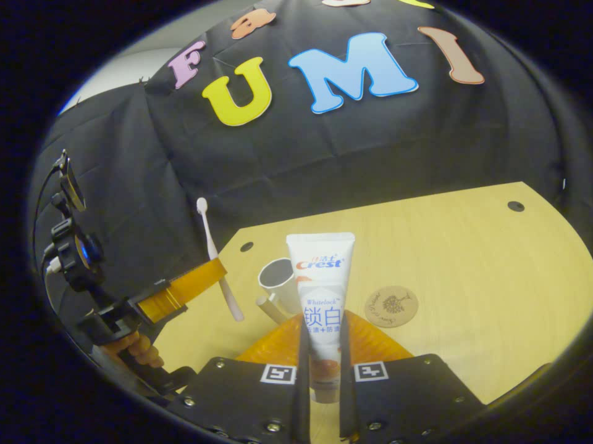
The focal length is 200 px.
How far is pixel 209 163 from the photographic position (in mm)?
841

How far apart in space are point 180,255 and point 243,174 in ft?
1.96

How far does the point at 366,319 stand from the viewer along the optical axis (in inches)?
10.84

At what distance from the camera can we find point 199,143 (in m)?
0.80

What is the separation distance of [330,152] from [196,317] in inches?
27.94

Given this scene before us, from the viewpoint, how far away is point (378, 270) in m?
0.36

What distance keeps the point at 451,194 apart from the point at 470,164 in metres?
0.15

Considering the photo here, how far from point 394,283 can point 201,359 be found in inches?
17.51

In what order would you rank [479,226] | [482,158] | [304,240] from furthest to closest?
1. [482,158]
2. [479,226]
3. [304,240]

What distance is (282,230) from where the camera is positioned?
0.70 m

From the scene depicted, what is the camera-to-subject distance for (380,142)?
1.782 feet

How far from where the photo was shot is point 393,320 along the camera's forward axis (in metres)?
0.25

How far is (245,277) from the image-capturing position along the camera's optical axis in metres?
0.53

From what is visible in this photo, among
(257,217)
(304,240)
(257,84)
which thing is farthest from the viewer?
(257,217)

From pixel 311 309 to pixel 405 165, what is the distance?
2.021ft

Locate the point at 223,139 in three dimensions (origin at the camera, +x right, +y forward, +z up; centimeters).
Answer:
(-32.7, 75.4, 40.2)

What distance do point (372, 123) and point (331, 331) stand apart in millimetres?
629

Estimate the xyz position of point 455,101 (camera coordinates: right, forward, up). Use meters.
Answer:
(0.458, 0.340, 0.431)

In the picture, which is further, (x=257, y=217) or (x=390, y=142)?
(x=257, y=217)

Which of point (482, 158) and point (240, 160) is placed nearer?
point (482, 158)

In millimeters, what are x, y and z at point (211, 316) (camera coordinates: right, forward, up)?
(-223, 416, -262)

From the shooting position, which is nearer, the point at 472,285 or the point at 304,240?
the point at 304,240

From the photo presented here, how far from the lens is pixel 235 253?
69.1 cm
